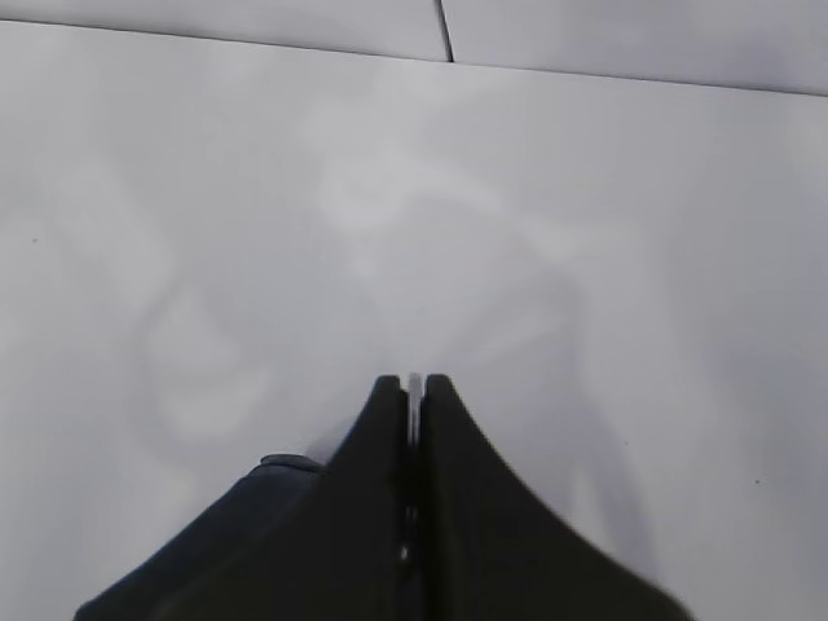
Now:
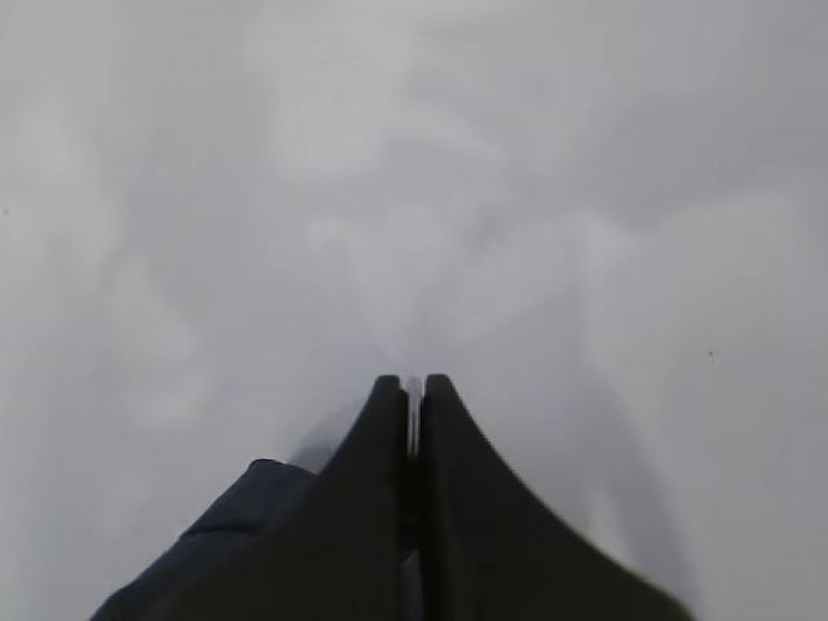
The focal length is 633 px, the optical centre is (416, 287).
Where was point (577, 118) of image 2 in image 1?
[549, 249]
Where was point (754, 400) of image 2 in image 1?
[662, 477]
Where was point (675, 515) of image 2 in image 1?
hidden
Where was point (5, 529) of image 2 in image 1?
out of view
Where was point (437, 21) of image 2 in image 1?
[448, 157]
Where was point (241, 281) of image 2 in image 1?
[255, 335]
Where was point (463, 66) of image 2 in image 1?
[465, 195]
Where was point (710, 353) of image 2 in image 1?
[633, 438]
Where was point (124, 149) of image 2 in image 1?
[161, 209]
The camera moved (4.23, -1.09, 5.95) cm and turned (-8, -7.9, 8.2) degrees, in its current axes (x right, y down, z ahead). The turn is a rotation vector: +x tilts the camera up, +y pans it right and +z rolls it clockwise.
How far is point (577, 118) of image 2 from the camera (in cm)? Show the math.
In image 1: (549, 249)
Lens distortion: small
Corrected for the turn = (549, 249) rotated by (8, 7.9, -8.2) degrees = (633, 129)
Shift in x = 633 − 577 = 56 px
Pixels from centre = 633 − 416 = 217 px
Depth = (focal length × move right − pixels from centre × move ahead) / shift = (633 × 4.23 − 217 × 5.95) / 56 = (2677.59 − 1291.15) / 56 = 1386.44 / 56 = 24.8 cm
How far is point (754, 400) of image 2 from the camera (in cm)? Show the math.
In image 1: (662, 477)
Lens distortion: small
Corrected for the turn = (662, 477) rotated by (8, 7.9, -8.2) degrees = (780, 349)
Shift in y = 349 − 400 = -51 px
Pixels from centre = 349 − 287 = 62 px
Depth = (focal length × move down − pixels from centre × move ahead) / shift = (633 × (-1.09) − 62 × 5.95) / (-51) = (-689.97 − 368.9) / (-51) = -1058.87 / (-51) = 20.8 cm
